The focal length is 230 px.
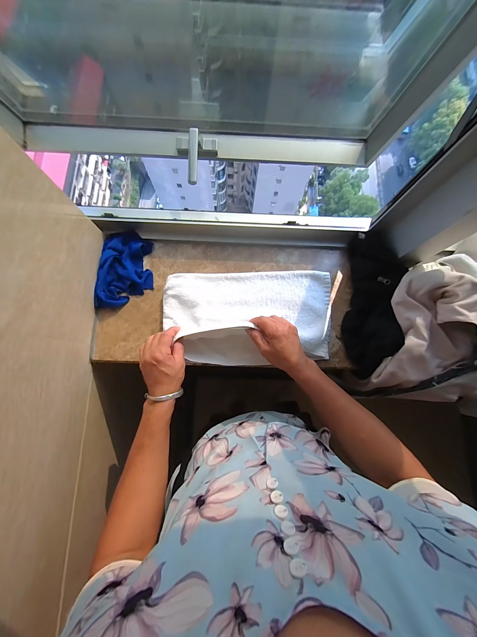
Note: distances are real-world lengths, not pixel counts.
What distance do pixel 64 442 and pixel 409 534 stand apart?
57.8 centimetres

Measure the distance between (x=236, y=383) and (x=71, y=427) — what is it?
107.5 centimetres

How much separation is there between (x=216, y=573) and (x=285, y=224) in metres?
0.61

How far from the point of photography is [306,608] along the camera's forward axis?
153mm

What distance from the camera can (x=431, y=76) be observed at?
38.3cm

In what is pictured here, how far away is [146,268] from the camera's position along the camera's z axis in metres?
0.59

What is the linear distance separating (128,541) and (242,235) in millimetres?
615

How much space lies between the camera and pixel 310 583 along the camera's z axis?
0.17 metres

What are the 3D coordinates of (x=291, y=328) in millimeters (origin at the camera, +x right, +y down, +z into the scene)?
(101, 19, 445)

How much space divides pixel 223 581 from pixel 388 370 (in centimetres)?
45.1

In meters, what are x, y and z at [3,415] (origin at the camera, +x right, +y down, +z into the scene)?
(-0.346, 0.142, 0.344)

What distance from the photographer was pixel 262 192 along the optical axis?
629 millimetres

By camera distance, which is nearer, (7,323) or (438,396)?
(7,323)

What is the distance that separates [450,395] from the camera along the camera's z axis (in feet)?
1.64

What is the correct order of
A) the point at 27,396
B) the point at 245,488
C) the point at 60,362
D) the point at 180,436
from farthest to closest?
the point at 180,436 > the point at 60,362 > the point at 27,396 > the point at 245,488

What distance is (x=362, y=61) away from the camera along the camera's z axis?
59.7 cm

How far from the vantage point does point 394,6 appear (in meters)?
0.52

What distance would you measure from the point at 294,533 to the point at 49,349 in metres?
0.48

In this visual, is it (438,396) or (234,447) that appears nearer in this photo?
(234,447)

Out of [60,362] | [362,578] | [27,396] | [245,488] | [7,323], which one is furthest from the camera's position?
[60,362]

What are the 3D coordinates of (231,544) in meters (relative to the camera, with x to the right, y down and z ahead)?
(-0.005, 0.189, 0.197)

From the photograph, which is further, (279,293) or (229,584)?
(279,293)

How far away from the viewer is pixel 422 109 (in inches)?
16.22
